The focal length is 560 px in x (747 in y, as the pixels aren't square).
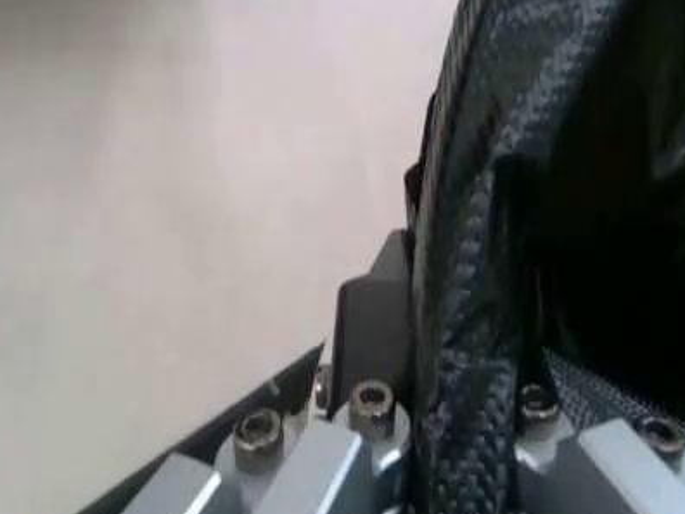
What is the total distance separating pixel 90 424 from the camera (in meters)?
0.492

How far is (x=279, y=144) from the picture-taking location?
0.551 metres

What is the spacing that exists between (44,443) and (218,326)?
169 mm

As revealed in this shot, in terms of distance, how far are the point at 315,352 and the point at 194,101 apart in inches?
11.39

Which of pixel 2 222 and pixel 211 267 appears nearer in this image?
pixel 2 222

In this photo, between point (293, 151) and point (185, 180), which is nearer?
point (185, 180)

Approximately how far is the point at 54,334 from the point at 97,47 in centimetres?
17.0

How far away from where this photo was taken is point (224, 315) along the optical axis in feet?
1.856

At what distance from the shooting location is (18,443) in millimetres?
450

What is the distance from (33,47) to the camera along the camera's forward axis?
0.380 m

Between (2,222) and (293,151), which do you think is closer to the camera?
(2,222)

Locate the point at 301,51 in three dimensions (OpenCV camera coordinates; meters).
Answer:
(-0.037, -0.145, 0.534)

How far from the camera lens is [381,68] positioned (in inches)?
24.22

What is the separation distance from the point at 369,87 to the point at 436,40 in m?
0.116

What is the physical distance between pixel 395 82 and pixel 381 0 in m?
0.078

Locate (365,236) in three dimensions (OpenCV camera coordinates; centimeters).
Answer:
(3.0, -1.9, 69.1)

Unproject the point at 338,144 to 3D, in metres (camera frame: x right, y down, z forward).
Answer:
(-0.003, -0.090, 0.606)

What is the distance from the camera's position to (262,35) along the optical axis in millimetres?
499

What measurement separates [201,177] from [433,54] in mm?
317

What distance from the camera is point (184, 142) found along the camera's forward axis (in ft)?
1.570

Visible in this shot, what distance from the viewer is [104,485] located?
521 millimetres

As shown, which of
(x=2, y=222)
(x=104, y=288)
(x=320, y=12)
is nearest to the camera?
(x=2, y=222)

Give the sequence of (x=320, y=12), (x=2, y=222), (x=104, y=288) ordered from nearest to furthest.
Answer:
1. (x=2, y=222)
2. (x=104, y=288)
3. (x=320, y=12)
